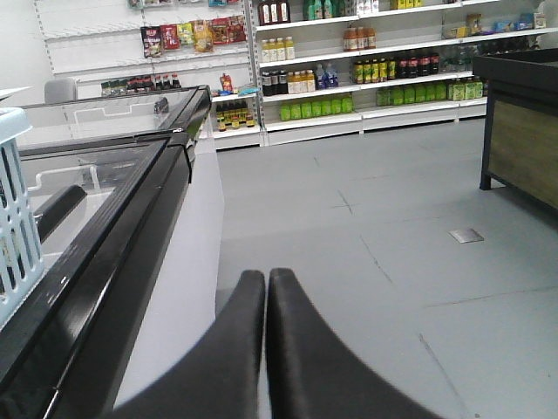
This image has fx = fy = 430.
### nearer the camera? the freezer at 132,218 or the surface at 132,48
The freezer at 132,218.

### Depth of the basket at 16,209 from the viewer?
1.2 ft.

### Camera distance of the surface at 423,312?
5.2 ft.

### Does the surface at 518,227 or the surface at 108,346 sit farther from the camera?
The surface at 518,227.

